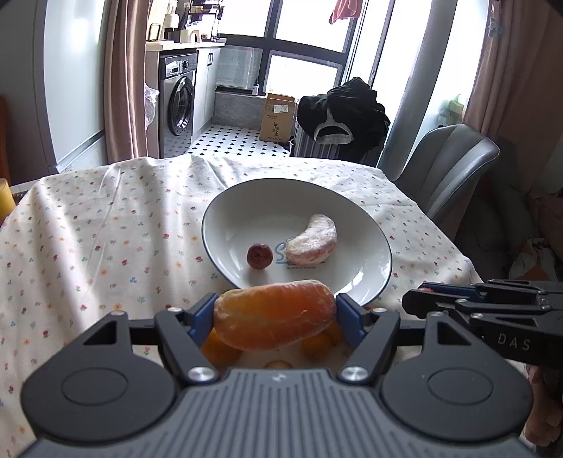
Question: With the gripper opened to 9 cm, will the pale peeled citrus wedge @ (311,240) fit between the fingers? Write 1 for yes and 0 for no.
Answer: 1

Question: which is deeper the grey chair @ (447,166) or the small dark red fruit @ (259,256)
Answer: Probably the grey chair.

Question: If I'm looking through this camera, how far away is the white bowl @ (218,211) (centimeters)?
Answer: Estimated at 28.4 cm.

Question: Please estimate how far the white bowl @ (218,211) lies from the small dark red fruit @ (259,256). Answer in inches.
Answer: Close to 2.8 in.

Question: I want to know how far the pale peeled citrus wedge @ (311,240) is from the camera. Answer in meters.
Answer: I'd estimate 0.290 m.

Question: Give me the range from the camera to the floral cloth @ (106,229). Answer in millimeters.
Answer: 270 mm from the camera.

